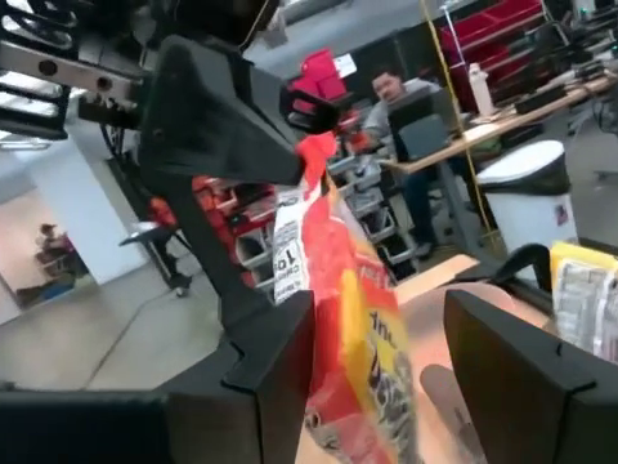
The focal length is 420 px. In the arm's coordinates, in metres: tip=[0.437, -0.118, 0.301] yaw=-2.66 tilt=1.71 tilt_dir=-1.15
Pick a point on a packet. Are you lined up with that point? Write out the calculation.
Packet: at (355, 321)
Where the gripper would land if it went straight down: (385, 322)
Offset right in the image ≈ -0.007 m
Offset up in the image ≈ -0.007 m
Image right, in the arm's axes = (cos(yaw), sin(yaw)) = (cos(-2.66), sin(-2.66)) = (-0.886, -0.463)
Image up, in the arm's axes = (-sin(yaw), cos(yaw)) = (0.463, -0.886)
Move = offset right × image right + offset up × image up = -0.007 × (-0.886, -0.463) + (-0.007) × (0.463, -0.886) = (0.003, 0.009) m
New position = tip + move = (0.437, -0.118) + (0.003, 0.009) = (0.440, -0.109) m
Distance to move = √(0.003² + 0.009²) = 0.009 m
Lined up (within 0.02 m)? 0.009 < 0.02, so yes
